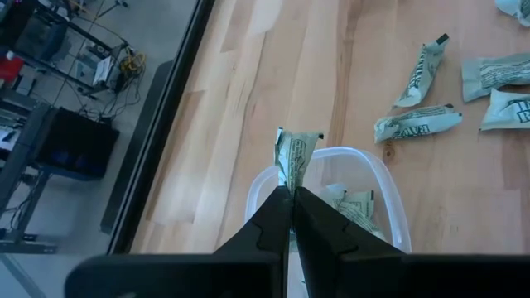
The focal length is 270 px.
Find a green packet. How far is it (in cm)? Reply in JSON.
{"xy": [427, 120], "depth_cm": 17.0}
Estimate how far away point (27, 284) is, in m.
2.435
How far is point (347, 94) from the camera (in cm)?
22.3
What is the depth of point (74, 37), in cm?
302.5
